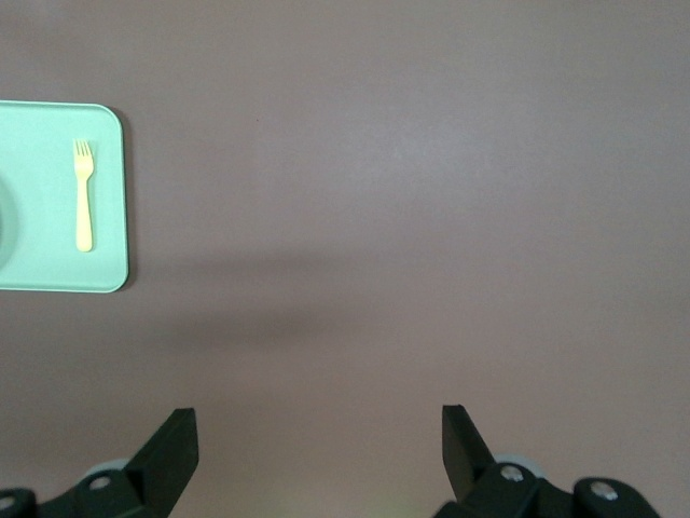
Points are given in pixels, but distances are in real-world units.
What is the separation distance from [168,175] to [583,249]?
2.000ft

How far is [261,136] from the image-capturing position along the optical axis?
0.584 m

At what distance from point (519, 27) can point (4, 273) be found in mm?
817

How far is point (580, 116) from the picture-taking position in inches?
22.62

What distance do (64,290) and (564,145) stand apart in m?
0.761

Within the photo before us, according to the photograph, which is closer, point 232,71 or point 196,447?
point 196,447

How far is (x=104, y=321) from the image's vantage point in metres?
0.630

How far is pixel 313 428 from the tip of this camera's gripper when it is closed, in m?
0.534

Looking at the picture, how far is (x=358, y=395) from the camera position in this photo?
2.117 feet

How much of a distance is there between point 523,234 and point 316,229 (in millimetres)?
300

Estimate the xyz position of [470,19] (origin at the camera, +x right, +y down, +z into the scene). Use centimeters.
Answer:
(16.5, -32.3, 55.6)

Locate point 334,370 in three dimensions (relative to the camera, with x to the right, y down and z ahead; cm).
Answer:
(-2.0, 16.8, 63.9)

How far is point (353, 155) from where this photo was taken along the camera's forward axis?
0.587 metres

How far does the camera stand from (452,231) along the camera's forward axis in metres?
0.602

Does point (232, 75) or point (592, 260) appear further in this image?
point (592, 260)

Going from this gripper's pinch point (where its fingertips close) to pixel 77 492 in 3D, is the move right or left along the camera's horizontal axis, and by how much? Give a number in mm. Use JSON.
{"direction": "left", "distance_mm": 55}

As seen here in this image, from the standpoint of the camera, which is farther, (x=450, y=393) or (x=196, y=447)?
(x=450, y=393)

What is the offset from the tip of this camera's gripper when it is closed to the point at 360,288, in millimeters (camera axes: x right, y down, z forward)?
(30, -18, 454)

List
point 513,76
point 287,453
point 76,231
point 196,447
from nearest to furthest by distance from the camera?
point 196,447
point 513,76
point 76,231
point 287,453

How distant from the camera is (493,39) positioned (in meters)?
0.560

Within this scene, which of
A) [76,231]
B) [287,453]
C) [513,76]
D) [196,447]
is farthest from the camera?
[287,453]

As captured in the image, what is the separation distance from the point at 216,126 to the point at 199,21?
0.140 meters

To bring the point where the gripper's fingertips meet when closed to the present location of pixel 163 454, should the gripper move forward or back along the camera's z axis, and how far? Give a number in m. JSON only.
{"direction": "back", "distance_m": 0.042}

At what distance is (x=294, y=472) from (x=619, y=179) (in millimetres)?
660

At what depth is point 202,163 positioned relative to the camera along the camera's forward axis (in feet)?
1.938

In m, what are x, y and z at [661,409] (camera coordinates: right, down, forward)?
(0.489, 0.232, 0.644)

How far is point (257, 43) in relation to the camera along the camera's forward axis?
564 millimetres
